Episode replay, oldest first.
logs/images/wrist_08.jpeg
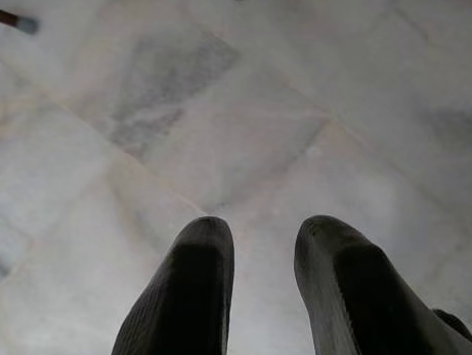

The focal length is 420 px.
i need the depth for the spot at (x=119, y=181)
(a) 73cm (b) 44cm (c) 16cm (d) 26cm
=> (a)
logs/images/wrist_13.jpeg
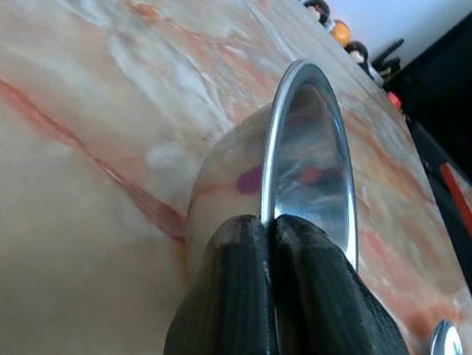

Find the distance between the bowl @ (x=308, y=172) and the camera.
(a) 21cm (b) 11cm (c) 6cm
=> (a)
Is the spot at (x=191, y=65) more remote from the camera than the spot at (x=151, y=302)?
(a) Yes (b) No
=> (a)
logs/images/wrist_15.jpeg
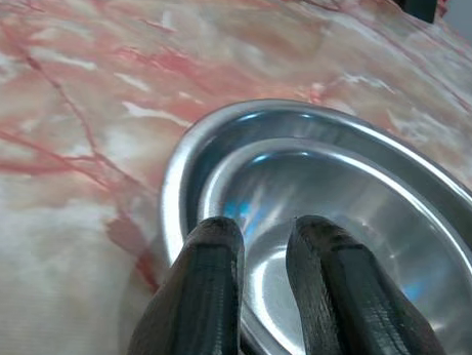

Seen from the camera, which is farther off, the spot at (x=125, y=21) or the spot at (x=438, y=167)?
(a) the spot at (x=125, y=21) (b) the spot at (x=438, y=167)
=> (a)
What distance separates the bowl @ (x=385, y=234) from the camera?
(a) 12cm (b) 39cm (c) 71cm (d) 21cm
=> (d)
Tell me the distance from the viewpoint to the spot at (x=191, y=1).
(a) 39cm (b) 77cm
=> (a)
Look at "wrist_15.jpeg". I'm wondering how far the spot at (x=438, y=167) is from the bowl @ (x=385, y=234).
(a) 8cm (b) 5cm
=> (b)
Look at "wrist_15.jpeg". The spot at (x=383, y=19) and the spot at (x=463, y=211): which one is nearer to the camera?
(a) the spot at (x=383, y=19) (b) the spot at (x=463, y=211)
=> (b)
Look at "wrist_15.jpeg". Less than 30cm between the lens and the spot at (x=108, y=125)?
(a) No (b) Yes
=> (b)
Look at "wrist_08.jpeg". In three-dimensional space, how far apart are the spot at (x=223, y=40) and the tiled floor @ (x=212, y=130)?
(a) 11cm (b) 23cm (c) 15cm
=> (c)
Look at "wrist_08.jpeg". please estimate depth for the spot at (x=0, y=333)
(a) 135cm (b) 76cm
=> (b)
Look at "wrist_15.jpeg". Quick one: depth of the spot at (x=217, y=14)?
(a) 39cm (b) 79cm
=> (a)
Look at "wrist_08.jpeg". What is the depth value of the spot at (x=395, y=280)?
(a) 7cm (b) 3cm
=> (a)
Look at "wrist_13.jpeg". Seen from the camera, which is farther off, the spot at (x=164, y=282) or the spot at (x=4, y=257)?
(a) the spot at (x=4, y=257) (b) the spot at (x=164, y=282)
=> (b)
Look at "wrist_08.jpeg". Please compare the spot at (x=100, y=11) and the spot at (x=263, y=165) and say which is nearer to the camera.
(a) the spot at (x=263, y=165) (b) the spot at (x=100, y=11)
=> (a)
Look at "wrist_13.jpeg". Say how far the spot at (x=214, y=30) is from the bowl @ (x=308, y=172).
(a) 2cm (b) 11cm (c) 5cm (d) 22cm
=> (d)
